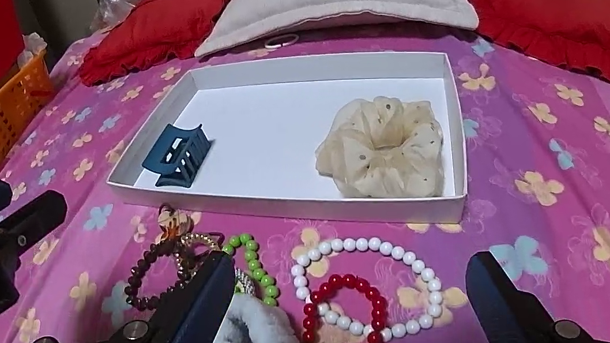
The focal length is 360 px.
Moving the white tray located at [285, 202] horizontally to reach the cream scrunchie: right or left? -> right
Which direction in the image, down or up, should the cream scrunchie be moved toward the white tray located at [285, 202]? -> down
So the gripper opens to 5 inches. Is the cream scrunchie too wide for it? Yes or no? -> No
